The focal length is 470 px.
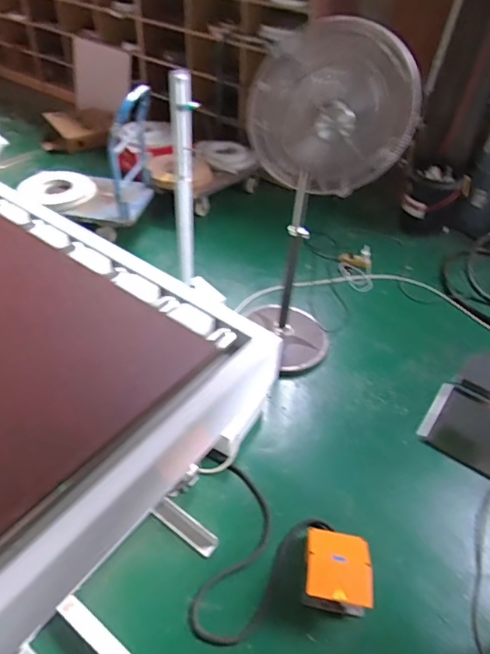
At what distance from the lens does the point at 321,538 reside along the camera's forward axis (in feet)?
4.589

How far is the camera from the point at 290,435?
5.833 ft

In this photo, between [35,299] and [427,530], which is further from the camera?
[427,530]

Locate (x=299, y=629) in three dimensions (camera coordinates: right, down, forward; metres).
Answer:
(0.153, 0.856, 1.340)

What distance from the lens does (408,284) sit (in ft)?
8.366

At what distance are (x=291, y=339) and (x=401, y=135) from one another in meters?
0.921

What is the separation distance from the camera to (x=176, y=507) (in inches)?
59.79

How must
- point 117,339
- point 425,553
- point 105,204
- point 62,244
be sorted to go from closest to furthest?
point 117,339, point 62,244, point 425,553, point 105,204

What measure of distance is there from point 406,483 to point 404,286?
1.241m

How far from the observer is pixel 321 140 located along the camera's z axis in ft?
4.493

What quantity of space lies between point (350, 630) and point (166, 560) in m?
0.564

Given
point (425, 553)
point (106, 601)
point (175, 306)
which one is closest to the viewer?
point (175, 306)

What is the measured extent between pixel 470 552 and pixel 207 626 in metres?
0.872

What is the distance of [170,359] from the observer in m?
0.926

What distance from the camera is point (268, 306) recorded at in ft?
6.977

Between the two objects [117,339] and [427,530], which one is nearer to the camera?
[117,339]

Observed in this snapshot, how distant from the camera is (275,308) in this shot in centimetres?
209.1

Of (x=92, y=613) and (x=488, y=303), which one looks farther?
(x=488, y=303)

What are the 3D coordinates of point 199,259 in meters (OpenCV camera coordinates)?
(-0.236, -0.350, 2.451)

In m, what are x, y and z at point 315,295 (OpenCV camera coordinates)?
(0.337, -0.152, 2.258)

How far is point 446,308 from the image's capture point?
2.434 meters

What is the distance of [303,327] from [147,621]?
1.285 metres

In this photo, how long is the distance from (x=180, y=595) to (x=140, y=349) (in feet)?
2.766
